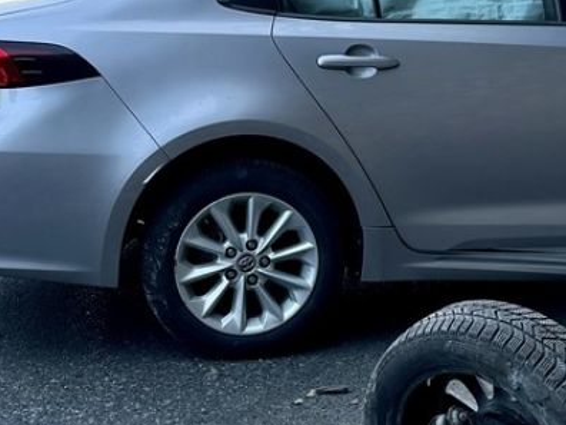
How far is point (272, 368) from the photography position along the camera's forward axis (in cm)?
647

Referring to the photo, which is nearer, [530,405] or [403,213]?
[530,405]

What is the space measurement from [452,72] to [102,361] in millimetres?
1544

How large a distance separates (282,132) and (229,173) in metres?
0.23

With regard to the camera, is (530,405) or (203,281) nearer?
(530,405)

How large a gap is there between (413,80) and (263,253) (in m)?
0.77

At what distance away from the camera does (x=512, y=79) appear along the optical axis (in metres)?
6.46

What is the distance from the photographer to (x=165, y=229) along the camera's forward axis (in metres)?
6.36

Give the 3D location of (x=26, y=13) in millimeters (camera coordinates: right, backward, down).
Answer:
(-845, -6405, -660)

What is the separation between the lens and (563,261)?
6593 millimetres

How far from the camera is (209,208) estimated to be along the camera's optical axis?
637cm

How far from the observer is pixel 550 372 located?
4.46 metres

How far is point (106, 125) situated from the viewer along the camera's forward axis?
247 inches

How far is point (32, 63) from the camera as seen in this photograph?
6.28 m

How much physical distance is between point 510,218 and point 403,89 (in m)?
0.60

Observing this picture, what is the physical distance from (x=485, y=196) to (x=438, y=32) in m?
0.59

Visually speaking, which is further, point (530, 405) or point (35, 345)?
point (35, 345)

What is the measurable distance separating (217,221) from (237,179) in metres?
0.15

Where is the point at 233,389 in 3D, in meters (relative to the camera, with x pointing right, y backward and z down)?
(-0.16, -6.28, 0.58)

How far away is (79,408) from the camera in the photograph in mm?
6120

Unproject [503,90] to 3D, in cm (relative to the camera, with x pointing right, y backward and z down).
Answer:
(75, -646, -42)
